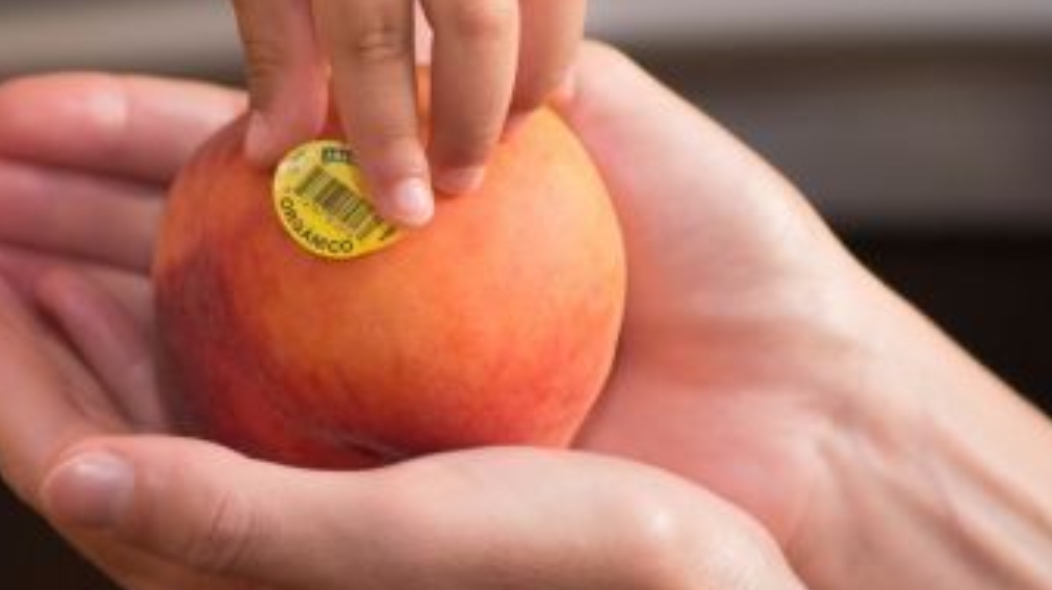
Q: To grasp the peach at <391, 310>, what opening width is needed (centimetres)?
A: about 7.4 cm
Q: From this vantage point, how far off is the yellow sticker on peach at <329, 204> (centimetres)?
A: about 55.1 cm
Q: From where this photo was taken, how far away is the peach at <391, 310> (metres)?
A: about 0.553 m
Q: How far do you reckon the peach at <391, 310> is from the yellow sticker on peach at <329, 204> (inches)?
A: about 0.8 in
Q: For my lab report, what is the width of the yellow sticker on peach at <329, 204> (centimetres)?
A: about 1.9 cm
